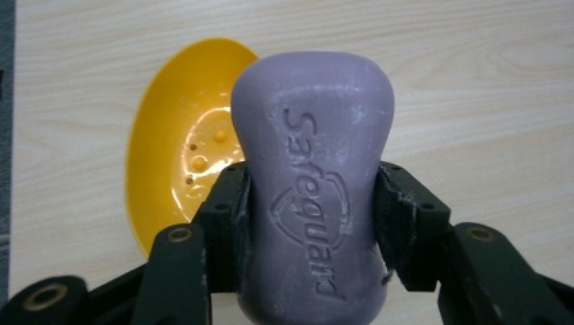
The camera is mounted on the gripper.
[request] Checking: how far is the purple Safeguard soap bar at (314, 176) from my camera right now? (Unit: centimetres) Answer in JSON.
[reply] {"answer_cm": 7.4}
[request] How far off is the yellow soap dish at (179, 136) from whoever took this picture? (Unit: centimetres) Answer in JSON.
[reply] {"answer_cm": 17.0}
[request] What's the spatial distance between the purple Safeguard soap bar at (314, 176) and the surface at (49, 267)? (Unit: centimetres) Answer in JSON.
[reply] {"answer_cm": 17.9}
